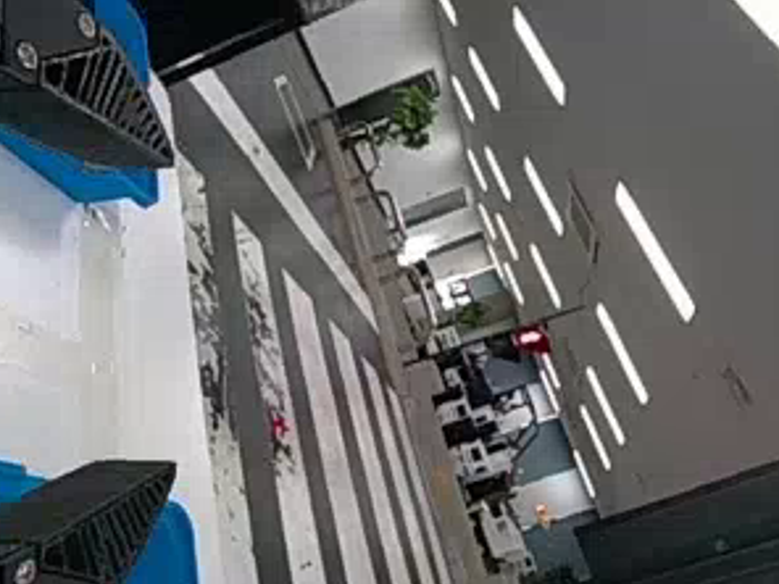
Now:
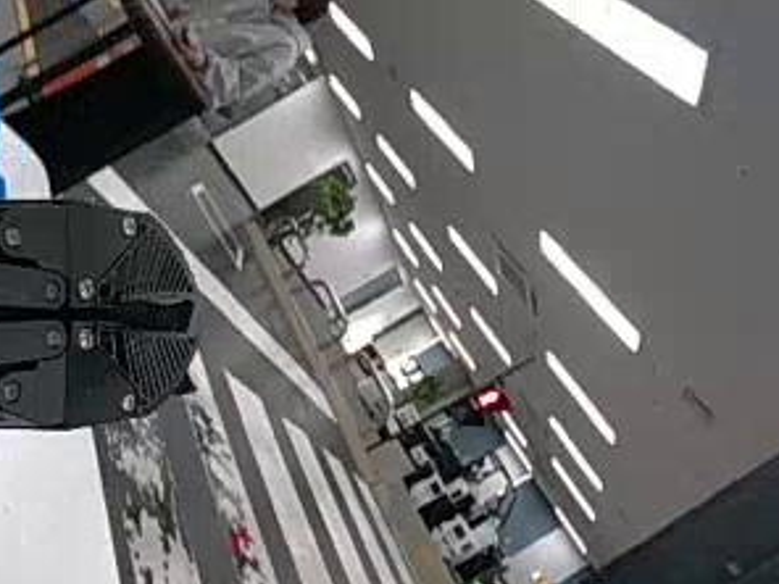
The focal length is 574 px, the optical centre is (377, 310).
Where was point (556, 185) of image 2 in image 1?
[646, 138]
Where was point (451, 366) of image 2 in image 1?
[499, 296]
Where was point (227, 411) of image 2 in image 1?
[280, 308]
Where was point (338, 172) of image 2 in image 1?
[422, 80]
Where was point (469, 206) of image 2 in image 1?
[551, 140]
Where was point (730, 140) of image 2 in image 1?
out of view
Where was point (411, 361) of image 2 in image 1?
[461, 284]
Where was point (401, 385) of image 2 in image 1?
[447, 306]
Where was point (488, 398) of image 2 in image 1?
[529, 337]
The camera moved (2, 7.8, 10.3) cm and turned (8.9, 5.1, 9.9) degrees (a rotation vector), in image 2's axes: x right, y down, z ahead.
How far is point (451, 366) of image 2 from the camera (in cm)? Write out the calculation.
Match in image 1: (499, 296)
Lens distortion: small
Corrected for the turn = (499, 296) rotated by (-8.9, -5.1, -9.9) degrees = (451, 368)
Shift in y = 368 − 366 = 2 px, too small to triangulate
Estimated depth ≈ 919.2 cm
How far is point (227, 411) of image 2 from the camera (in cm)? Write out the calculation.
Match in image 1: (280, 308)
Lens distortion: small
Corrected for the turn = (280, 308) rotated by (-8.9, -5.1, -9.9) degrees = (234, 420)
Shift in y = 420 − 411 = 9 px, too small to triangulate
Estimated depth ≈ 351.0 cm
